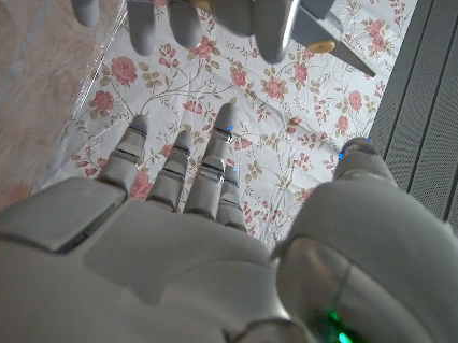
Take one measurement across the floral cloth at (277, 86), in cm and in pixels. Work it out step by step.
Actual size: about 84.0 cm
Edge pixels: (120, 29), (371, 121)
Size in the image = sqrt((371 - 120)^2 + (121 - 29)^2) = 267 px
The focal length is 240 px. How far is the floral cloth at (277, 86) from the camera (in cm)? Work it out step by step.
Distance from the camera = focal length * actual size / size in the image = 240 * 84.0 / 267 = 75.5 cm
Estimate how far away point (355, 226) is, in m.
0.05
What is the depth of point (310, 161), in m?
0.79
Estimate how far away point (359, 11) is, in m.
0.81
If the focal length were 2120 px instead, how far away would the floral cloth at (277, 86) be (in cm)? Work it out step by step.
Distance from the camera = focal length * actual size / size in the image = 2120 * 84.0 / 267 = 667.0 cm
